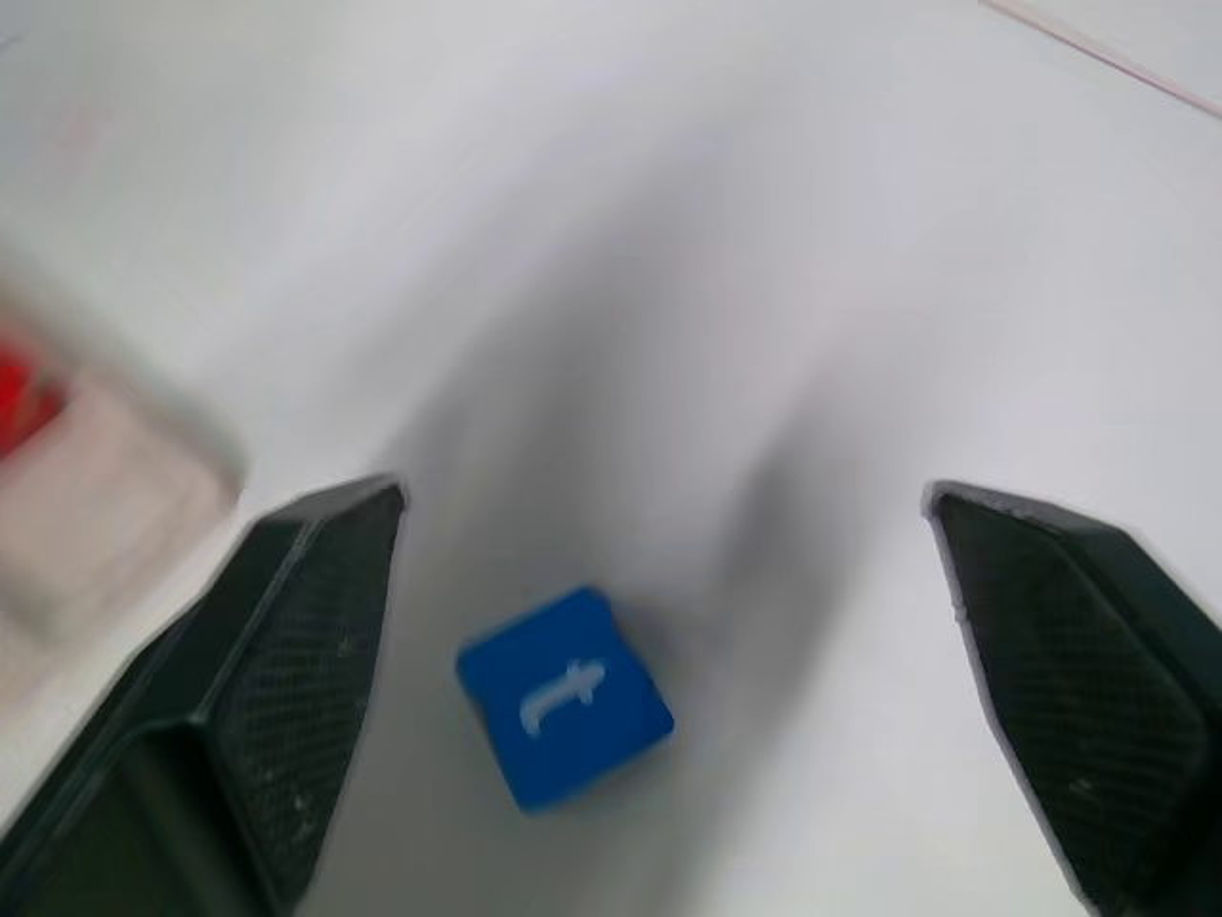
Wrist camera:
Question: The blue block at <569, 705> — how wide is it in reality?
Answer: Roughly 0.028 m.

Question: How far is the blue block at <569, 705> from where the picture was taken?
Answer: Roughly 0.128 m.

